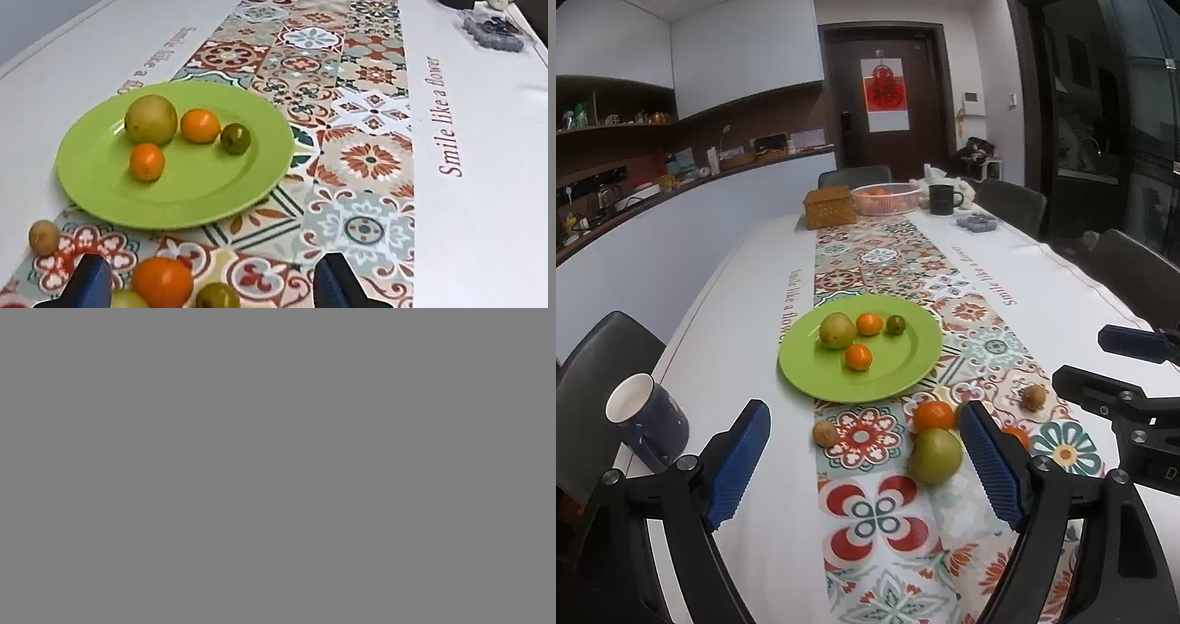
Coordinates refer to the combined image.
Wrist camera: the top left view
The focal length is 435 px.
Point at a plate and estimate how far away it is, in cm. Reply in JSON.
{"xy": [94, 186], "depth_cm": 36.6}
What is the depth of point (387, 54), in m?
0.581
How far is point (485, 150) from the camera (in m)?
0.394
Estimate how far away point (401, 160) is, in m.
0.391
